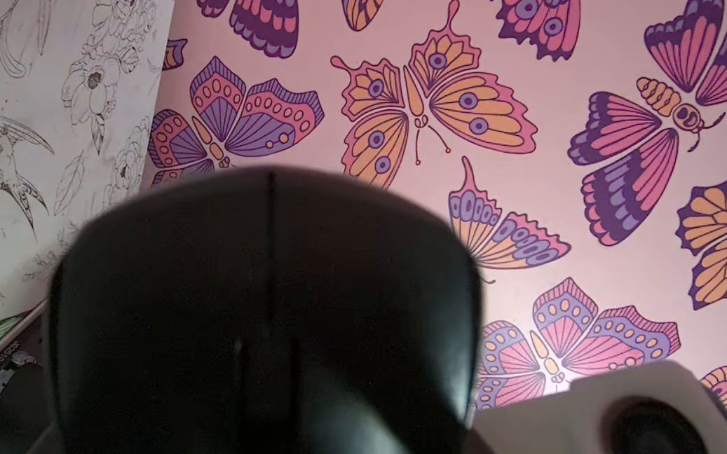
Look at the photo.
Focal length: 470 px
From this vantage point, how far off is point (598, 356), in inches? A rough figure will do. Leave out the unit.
28

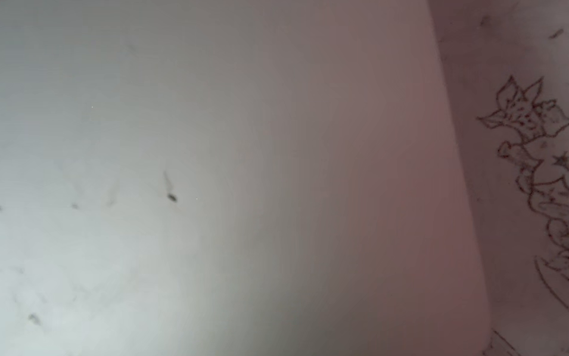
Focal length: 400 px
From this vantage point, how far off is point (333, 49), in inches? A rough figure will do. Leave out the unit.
3

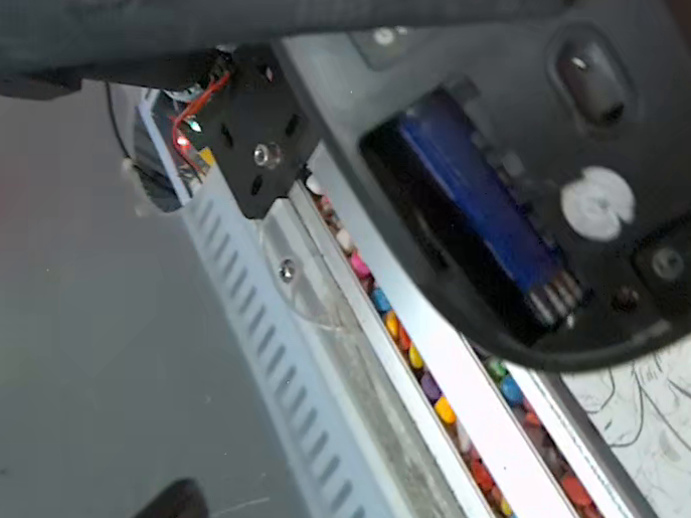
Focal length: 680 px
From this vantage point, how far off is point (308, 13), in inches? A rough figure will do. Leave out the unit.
3

